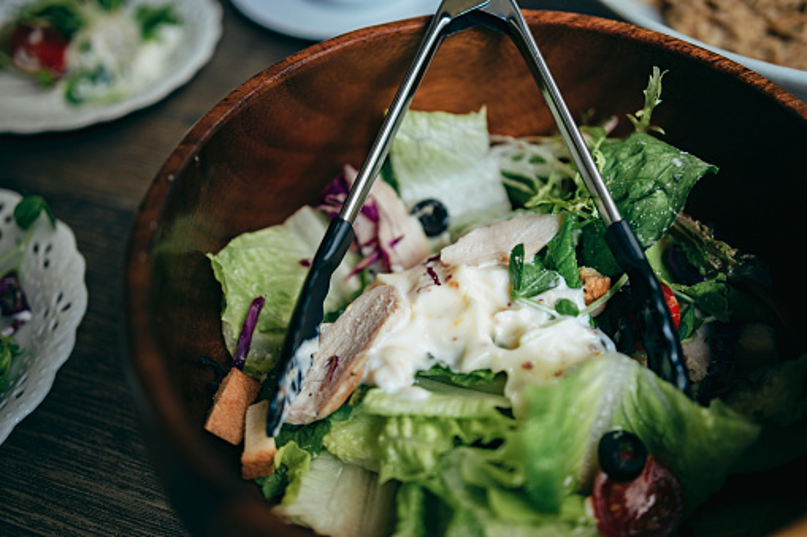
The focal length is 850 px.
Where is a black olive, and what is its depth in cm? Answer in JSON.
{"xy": [622, 455], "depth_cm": 20.2}
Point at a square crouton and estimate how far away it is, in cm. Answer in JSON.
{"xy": [257, 444], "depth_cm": 21.9}
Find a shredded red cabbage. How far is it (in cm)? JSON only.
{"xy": [248, 333], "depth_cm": 25.1}
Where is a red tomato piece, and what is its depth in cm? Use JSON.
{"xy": [38, 49], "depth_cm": 38.9}
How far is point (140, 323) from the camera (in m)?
0.196
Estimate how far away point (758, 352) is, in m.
0.245
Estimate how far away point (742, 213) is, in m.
0.256
